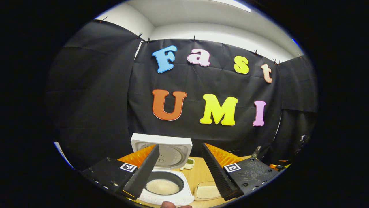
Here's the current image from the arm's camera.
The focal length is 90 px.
What distance is point (191, 59) from the camera at?
I'd estimate 76.1 centimetres.

How far does point (257, 124) lie from the point of view of this shot?
Point (257, 124) sits about 67.3 centimetres away.

Report the depth value at point (202, 63).
That's 75.5 centimetres.

How long would a straight line from point (118, 104) to point (202, 63) be?
Just about 85.2 centimetres.

What's the range from the camera to point (118, 104)?
The camera is 65.7 centimetres from point (118, 104).

What is the true 3D distance from point (204, 73) to point (191, 59)?
About 18.4 centimetres apart.

Distance from camera to point (204, 73): does it exceed 40 centimetres? (Y/N)
Y

Estimate how far from the lens point (247, 115) is.
Close to 72.0 centimetres.

